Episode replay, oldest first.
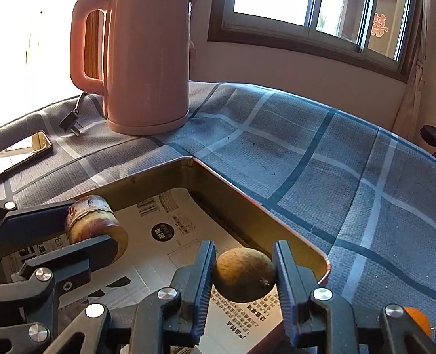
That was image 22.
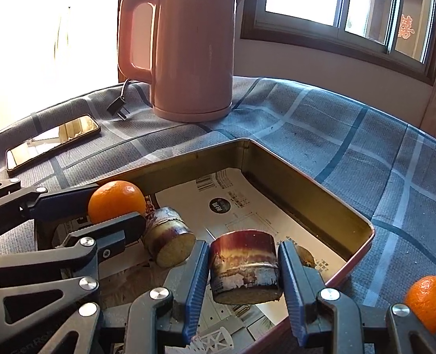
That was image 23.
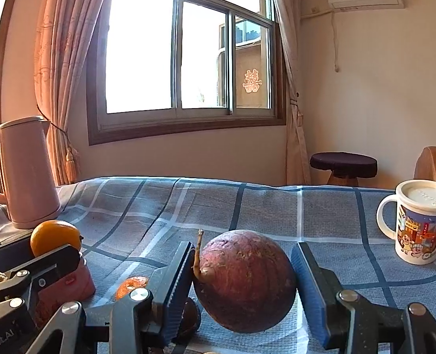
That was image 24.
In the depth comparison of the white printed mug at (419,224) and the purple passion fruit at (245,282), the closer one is the purple passion fruit.
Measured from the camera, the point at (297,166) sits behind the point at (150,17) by 103 centimetres.
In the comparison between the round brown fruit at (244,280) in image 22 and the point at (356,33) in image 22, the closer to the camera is the round brown fruit at (244,280) in image 22.
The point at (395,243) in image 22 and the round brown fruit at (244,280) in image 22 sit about 19 centimetres from each other.
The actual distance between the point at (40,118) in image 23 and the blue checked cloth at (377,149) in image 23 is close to 52 centimetres.
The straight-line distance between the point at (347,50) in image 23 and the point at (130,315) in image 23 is 150 centimetres.
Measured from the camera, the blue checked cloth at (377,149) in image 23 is 28 centimetres away.
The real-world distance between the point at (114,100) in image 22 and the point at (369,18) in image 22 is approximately 175 centimetres.
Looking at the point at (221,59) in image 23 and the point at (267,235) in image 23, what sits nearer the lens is the point at (267,235) in image 23.
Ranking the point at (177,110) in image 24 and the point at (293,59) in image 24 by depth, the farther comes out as the point at (293,59) in image 24.
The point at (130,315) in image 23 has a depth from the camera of 7 centimetres.
